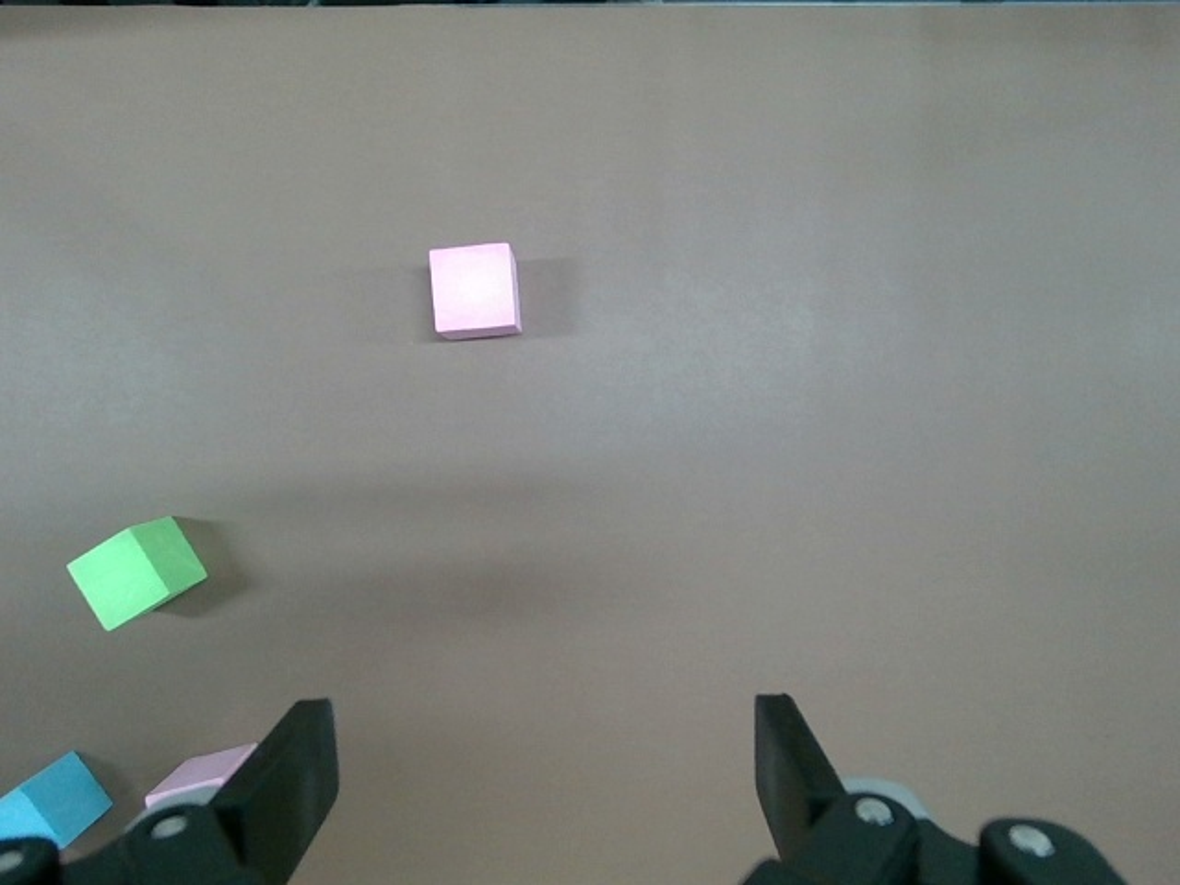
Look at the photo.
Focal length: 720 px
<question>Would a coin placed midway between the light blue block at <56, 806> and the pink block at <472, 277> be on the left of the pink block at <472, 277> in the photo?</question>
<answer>yes</answer>
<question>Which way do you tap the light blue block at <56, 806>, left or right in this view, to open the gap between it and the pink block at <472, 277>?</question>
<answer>left</answer>
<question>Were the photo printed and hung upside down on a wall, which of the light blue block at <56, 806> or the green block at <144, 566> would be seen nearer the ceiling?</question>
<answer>the light blue block</answer>
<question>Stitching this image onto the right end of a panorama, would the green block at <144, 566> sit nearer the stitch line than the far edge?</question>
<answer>yes</answer>
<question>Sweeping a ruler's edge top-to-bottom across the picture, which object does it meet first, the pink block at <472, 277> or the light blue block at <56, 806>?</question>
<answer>the pink block</answer>
